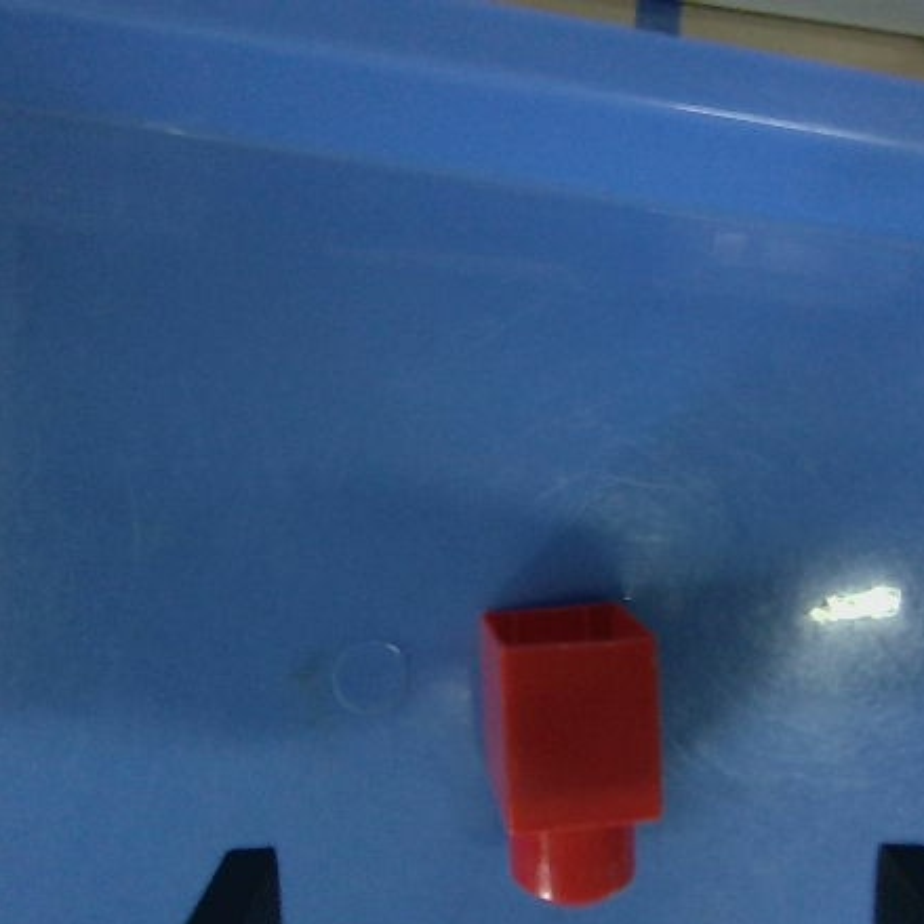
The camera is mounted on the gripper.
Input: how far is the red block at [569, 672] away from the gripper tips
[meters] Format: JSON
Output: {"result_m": 0.037}
